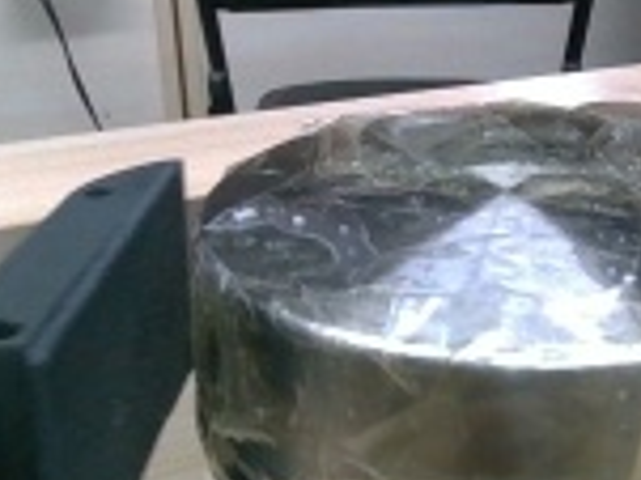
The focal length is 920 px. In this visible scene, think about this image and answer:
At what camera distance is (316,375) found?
7.1cm

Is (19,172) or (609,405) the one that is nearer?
(609,405)

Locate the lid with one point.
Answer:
(515, 333)

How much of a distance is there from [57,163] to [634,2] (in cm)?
142.6

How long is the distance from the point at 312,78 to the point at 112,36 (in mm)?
315

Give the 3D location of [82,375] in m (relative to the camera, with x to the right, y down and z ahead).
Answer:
(-0.019, 0.011, 0.076)

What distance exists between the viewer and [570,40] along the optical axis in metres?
1.04

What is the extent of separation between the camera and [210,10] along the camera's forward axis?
1.01m

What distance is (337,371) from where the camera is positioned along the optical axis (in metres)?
0.07

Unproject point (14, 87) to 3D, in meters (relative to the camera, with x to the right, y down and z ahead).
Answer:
(-0.459, -0.234, 1.417)

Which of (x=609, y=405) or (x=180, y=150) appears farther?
(x=180, y=150)

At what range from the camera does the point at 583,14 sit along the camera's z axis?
1.01 metres

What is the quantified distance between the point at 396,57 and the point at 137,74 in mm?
417

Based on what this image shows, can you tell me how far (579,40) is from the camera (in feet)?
3.39

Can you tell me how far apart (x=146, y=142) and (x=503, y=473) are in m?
0.41

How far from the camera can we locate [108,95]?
4.799 feet

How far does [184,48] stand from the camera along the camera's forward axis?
1.47 m
